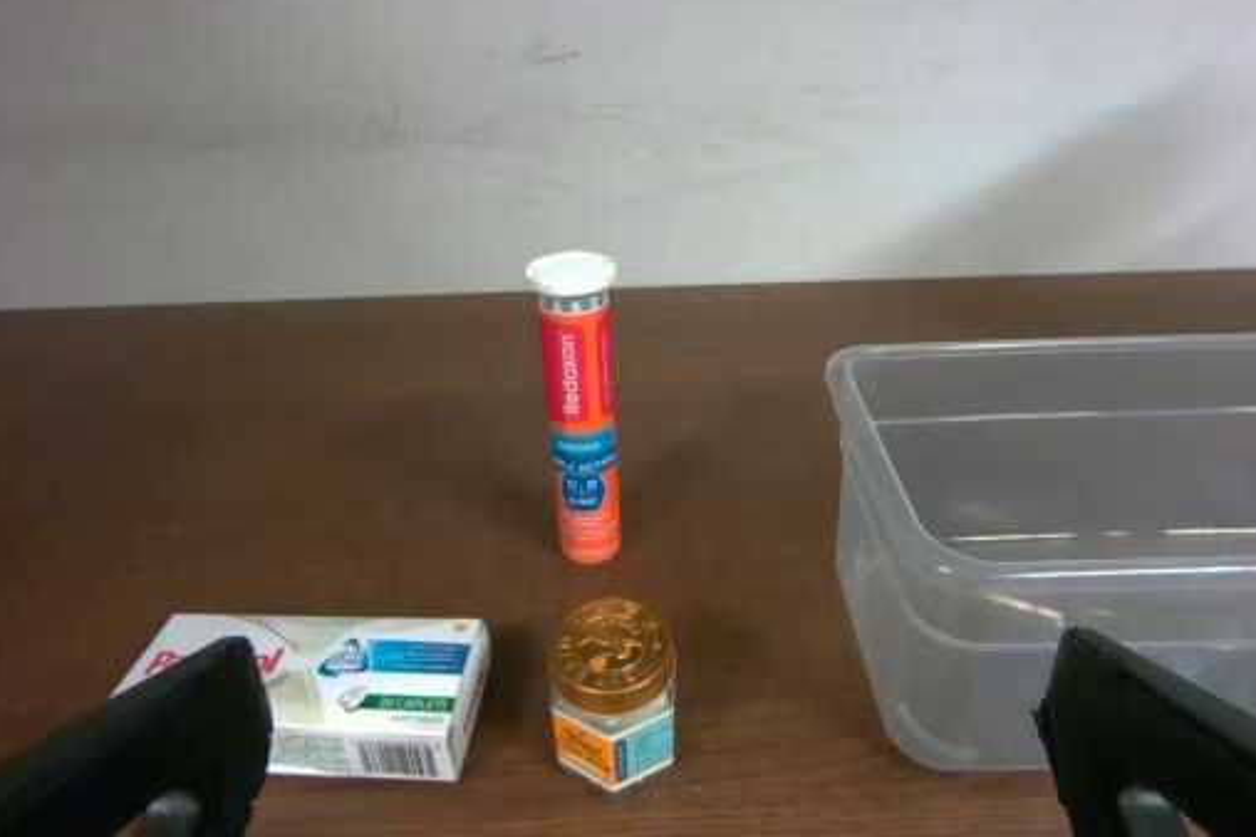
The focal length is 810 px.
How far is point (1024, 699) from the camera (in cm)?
24.0
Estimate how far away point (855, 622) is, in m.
0.32
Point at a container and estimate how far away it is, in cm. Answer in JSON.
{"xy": [1170, 491], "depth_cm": 35.4}
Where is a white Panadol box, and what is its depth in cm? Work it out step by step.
Position in the image: (372, 679)
Edge pixels: (301, 774), (304, 618)
Size in pixels = √((304 − 301)² + (774 − 618)²) = 156 px
Real size ≈ 5.3 cm
Depth = focal length × real size / size in pixels = 810 × 5.3 / 156 = 27.5 cm
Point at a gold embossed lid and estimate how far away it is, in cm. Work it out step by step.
Position in the image: (615, 664)
Edge pixels: (560, 639), (673, 677)
Size in pixels = √((673 − 560)² + (677 − 639)²) = 119 px
Real size ≈ 3.7 cm
Depth = focal length × real size / size in pixels = 810 × 3.7 / 119 = 25.2 cm
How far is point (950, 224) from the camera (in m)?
0.61
